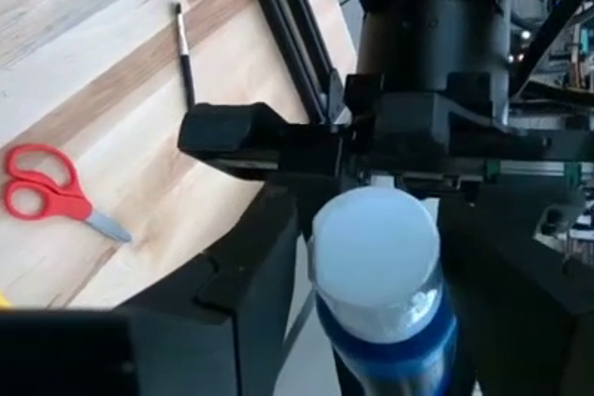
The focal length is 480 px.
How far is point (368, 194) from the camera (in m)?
0.103
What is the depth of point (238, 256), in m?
0.075
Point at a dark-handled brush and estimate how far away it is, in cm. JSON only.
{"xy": [181, 21], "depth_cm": 48.2}
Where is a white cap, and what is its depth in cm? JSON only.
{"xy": [377, 278], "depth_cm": 9.4}
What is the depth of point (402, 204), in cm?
10.0
